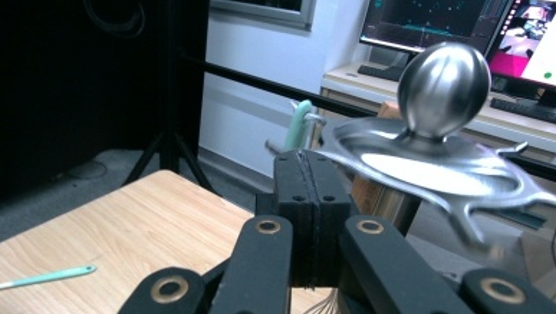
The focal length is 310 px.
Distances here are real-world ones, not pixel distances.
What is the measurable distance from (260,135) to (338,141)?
5.339 feet

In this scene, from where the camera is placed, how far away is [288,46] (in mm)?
1456

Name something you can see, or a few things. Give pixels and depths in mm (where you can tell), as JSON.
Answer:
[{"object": "ball knob", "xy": [446, 88], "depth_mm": 114}, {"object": "mint utensil", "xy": [299, 124]}]

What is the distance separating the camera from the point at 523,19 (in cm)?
128.2

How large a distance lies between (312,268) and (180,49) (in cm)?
155.0

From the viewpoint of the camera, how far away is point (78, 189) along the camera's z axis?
153.5cm

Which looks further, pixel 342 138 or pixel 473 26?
pixel 473 26

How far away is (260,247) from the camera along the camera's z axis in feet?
0.209

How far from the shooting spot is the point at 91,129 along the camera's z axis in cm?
148.1

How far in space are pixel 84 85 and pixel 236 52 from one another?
72.6 centimetres

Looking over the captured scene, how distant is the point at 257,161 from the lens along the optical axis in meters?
1.807

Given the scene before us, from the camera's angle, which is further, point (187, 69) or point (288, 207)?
point (187, 69)

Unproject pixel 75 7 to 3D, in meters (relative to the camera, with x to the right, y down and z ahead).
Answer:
(-0.799, -0.590, 1.206)

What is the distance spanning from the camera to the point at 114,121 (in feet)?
5.119

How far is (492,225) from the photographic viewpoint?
177.6cm

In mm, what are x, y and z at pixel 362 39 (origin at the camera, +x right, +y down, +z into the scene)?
(448, -624, 1656)

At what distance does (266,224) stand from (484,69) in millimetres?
99
